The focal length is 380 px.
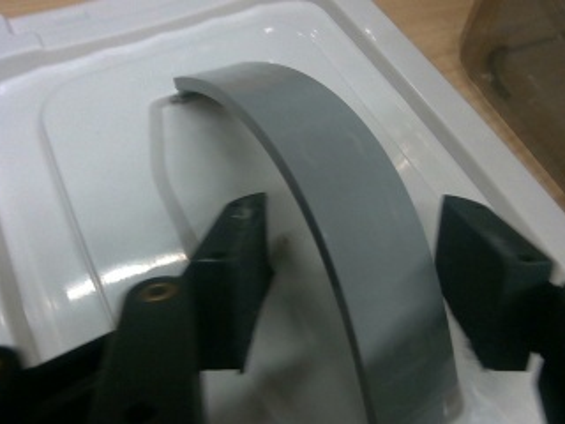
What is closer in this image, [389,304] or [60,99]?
[389,304]

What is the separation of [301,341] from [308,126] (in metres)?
0.06

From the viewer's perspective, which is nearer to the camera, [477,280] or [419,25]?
[477,280]

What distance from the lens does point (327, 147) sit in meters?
0.08

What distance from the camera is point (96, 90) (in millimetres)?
146

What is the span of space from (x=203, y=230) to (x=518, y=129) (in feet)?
0.42

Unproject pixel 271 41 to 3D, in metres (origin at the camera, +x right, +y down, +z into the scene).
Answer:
(-0.004, -0.071, 0.161)

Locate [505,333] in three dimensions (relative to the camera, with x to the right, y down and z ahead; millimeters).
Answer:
(43, 23, 69)

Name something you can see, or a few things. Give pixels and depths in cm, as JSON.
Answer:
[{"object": "arched grey handle", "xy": [359, 219], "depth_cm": 7.6}]

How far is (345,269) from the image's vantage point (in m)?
0.07

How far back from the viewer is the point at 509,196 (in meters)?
0.13

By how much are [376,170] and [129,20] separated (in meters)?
0.14

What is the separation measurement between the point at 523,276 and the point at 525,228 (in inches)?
2.96

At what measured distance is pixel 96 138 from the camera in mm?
136

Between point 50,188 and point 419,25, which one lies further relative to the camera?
point 419,25

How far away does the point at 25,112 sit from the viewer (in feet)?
0.46

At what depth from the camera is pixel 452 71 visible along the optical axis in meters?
0.16

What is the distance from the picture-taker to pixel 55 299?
4.44 inches
